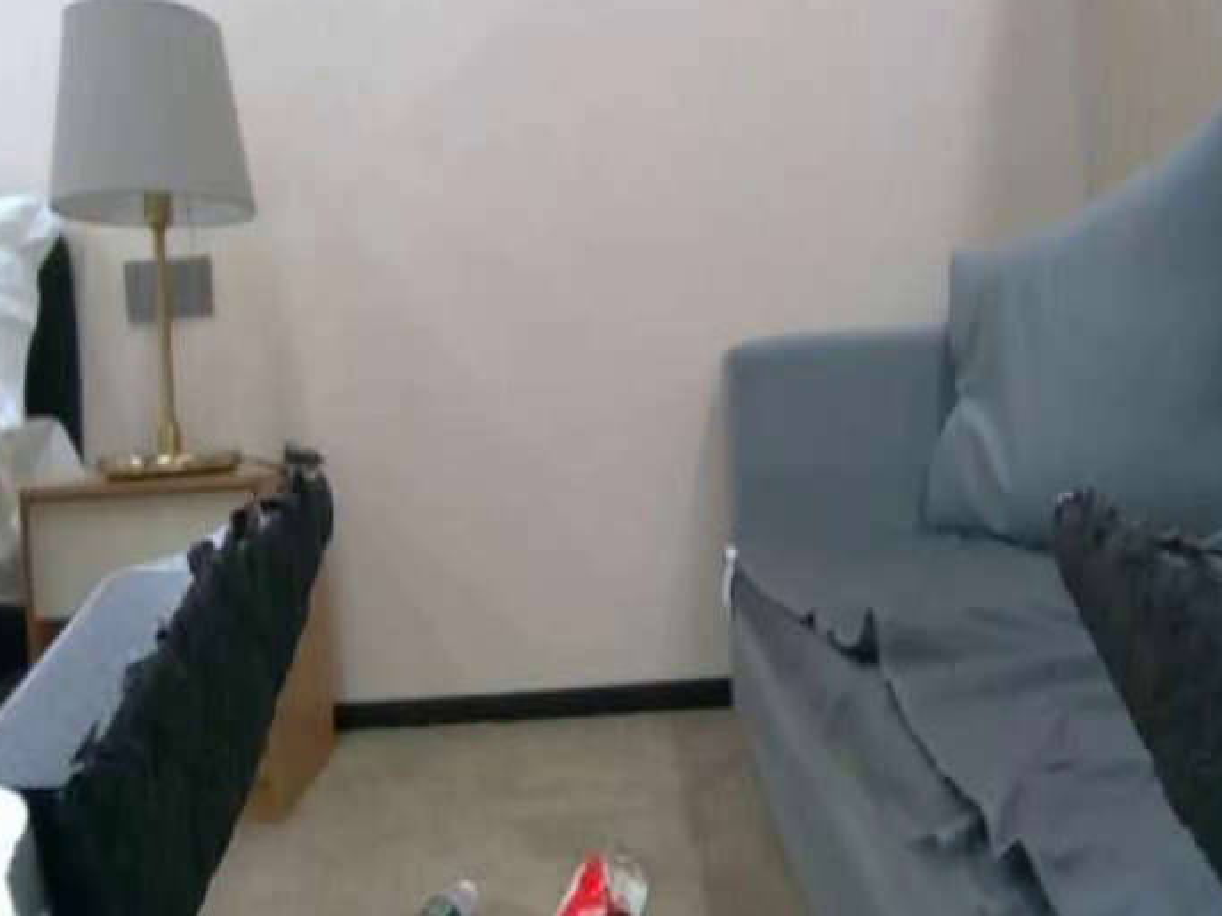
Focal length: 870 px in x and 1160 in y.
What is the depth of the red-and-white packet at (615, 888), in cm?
118.4
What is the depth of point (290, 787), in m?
1.484
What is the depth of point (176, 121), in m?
1.418
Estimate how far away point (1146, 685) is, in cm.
10.1
